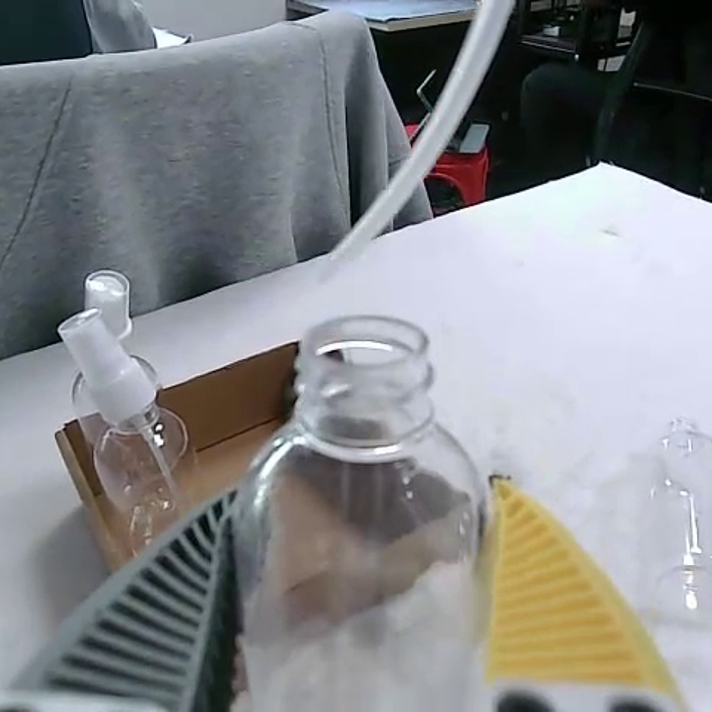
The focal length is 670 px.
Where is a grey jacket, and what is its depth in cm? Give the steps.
Location: (195, 169)
Edges: (107, 54), (143, 311)
Size in the image = √((143 - 107)² + (311 - 54)²) = 260 px
Physical size ≈ 19.1 cm
Depth = focal length × physical size / size in the image = 670 × 19.1 / 260 = 49.2 cm
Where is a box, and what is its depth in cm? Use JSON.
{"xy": [233, 407], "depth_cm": 40.7}
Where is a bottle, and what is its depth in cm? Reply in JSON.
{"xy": [144, 460], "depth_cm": 28.5}
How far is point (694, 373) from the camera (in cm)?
45.0
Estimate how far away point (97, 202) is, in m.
0.483
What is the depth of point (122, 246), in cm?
51.0
